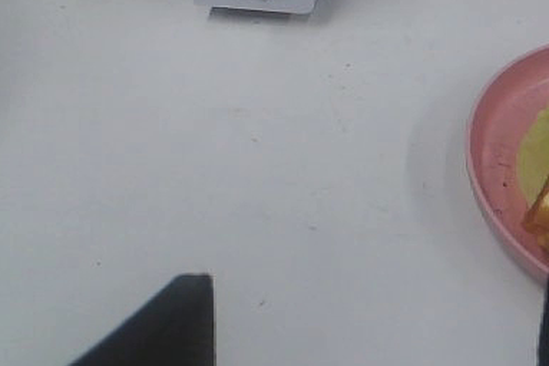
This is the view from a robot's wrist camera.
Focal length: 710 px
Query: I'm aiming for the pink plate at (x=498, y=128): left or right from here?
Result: Right.
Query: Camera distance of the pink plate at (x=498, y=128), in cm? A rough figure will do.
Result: 47cm.
